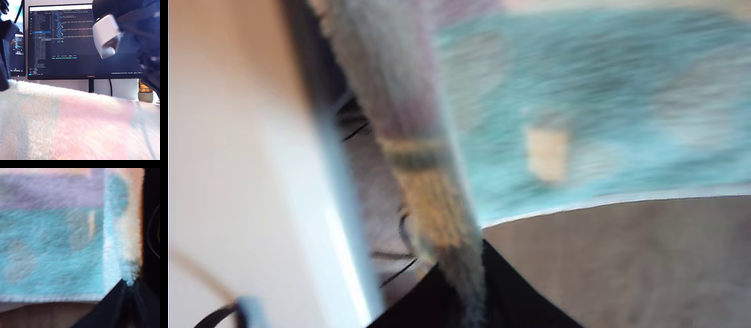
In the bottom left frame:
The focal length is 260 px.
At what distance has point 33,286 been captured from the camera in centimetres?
23.6

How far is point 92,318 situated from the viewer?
9.4cm

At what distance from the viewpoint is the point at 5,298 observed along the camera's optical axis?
0.785 feet

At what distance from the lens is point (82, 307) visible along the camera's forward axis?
0.235 meters

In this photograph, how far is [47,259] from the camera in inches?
9.28

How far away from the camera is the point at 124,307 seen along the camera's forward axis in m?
0.111

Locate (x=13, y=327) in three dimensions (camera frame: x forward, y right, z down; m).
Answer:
(0.242, -0.056, 0.068)

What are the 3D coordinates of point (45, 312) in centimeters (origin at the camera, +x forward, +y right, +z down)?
(23.9, -2.9, 5.6)

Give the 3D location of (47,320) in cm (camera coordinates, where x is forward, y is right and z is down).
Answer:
(23.9, -2.7, 6.3)

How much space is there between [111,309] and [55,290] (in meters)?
0.139

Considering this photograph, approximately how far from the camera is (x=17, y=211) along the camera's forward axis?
240 mm

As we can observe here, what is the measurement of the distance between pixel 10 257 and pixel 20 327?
61 millimetres

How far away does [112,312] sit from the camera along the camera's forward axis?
0.096 m

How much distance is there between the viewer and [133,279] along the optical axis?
0.416ft
